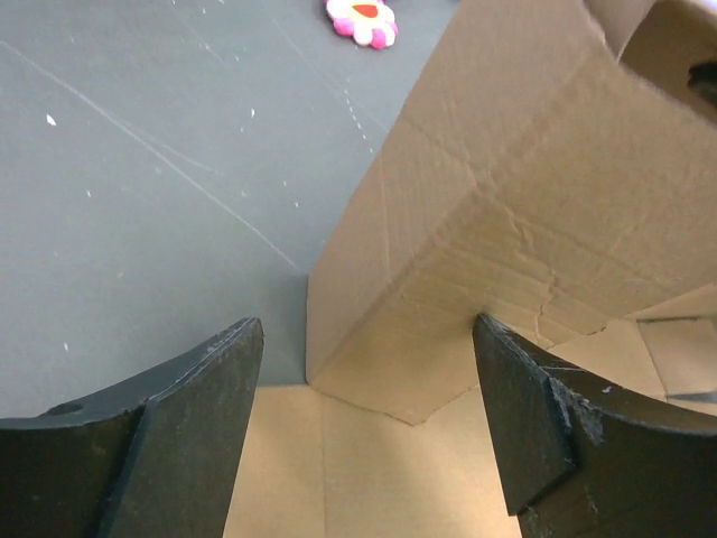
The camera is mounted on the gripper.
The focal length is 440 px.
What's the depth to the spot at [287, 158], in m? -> About 0.282m.
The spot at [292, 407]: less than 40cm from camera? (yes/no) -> Yes.
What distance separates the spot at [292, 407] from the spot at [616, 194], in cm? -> Roughly 15.9cm in a straight line.
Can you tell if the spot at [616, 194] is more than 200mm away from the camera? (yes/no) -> No.
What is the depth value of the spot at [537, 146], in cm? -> I'd estimate 9.1cm.
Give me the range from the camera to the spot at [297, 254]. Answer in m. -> It's about 0.248m away.
